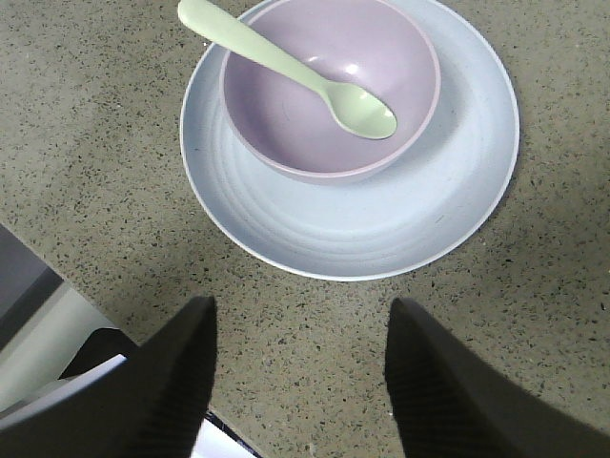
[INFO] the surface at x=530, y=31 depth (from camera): 14.6 in
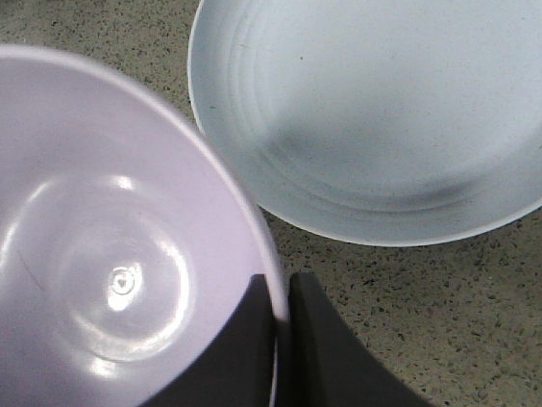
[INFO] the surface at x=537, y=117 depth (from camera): 8.9 in
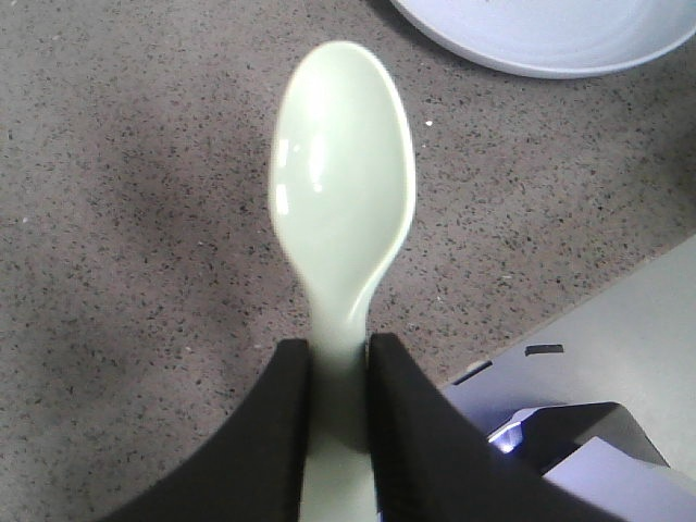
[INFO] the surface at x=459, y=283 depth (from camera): 10.9 in
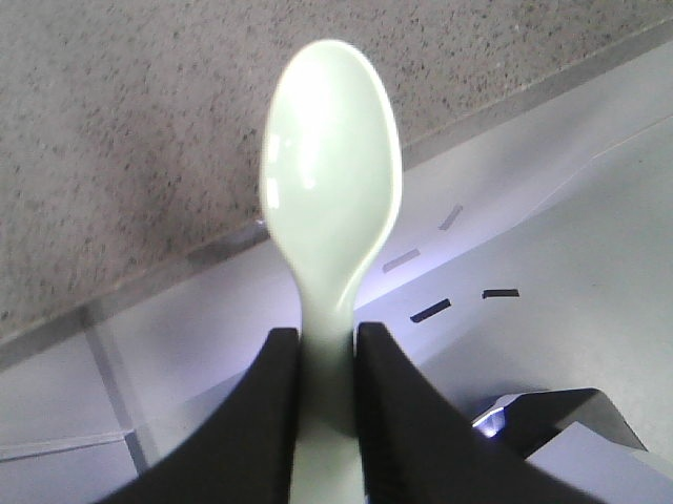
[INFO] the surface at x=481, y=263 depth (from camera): 43.9 in
